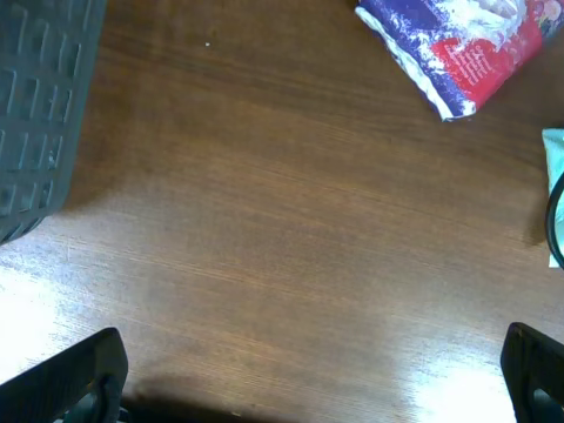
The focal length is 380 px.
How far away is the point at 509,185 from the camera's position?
0.342m

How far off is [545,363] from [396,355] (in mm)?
318

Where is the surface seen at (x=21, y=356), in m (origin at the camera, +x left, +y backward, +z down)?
(0.252, -0.392, 0.141)

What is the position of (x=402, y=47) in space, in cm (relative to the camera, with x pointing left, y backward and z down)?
(-9.7, -29.8, -13.2)

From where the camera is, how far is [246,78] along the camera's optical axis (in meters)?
0.350

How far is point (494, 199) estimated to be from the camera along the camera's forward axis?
1.129 ft

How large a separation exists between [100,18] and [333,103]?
0.216 meters

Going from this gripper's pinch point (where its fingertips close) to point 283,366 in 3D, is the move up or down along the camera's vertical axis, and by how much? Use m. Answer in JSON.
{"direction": "down", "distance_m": 0.118}

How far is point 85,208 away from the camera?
1.223ft

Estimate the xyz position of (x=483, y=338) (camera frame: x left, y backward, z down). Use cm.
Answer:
(-20.0, -35.9, 12.6)

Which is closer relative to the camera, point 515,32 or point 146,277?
point 515,32

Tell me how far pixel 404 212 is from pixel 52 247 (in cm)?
33.4

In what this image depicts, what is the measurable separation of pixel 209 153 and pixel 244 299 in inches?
5.57

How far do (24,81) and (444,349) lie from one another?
1.346 ft

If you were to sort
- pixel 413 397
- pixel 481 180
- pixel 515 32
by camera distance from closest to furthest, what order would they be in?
pixel 515 32, pixel 481 180, pixel 413 397

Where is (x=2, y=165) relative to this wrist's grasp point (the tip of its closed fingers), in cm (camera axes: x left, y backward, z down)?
(19.4, -17.7, -6.5)

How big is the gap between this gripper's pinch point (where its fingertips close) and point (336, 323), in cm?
28.6

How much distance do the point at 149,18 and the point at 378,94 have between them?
0.710ft

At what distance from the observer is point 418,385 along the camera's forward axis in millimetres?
368

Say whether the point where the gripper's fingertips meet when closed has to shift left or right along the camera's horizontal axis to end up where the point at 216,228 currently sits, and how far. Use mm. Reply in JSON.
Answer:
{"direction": "left", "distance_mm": 68}

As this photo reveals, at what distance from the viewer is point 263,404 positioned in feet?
1.249

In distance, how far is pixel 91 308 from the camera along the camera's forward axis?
0.382 meters

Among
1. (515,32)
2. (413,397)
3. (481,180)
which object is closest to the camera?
(515,32)

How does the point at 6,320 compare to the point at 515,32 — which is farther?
the point at 6,320

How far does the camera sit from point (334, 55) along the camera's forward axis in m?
0.342

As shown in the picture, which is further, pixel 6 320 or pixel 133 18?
pixel 6 320

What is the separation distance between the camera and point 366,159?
349 millimetres
